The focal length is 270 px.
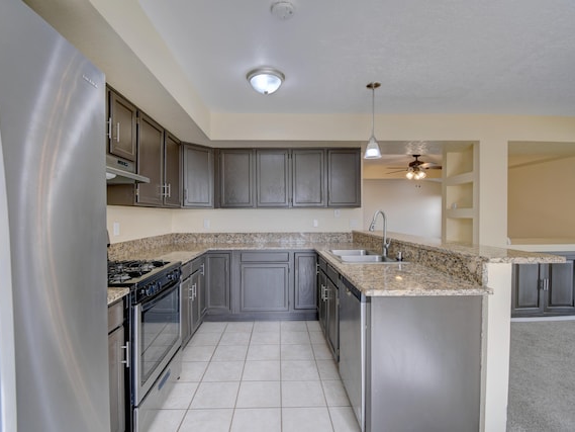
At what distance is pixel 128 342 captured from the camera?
4.81 feet

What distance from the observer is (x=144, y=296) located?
159cm

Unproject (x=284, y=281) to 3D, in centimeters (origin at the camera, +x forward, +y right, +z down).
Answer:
(328, -4, 81)

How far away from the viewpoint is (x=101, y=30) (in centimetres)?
132

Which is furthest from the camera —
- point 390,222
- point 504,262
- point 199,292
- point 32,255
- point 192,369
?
point 390,222

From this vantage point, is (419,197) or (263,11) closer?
(263,11)

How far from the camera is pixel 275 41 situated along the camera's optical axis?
191 centimetres

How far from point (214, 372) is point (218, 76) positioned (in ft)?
8.36

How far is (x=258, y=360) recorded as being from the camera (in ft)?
7.82

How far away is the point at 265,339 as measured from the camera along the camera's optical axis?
2796 millimetres

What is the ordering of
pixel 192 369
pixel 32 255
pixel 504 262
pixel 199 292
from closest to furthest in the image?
pixel 32 255 → pixel 504 262 → pixel 192 369 → pixel 199 292

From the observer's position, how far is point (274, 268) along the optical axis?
10.7ft

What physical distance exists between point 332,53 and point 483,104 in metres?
2.07

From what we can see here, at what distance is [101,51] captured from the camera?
58.0 inches

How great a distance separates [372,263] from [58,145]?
1997 mm

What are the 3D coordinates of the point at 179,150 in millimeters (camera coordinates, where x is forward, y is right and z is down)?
(3241, -1319, -799)

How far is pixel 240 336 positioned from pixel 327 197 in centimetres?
201

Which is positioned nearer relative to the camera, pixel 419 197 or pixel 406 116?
pixel 406 116

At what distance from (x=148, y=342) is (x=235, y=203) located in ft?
7.17

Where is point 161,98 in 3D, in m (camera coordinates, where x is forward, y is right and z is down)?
(2.08, -0.99, -0.92)

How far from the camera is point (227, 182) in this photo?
11.8ft

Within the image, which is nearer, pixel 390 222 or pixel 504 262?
pixel 504 262

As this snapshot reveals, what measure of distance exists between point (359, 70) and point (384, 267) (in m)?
1.65
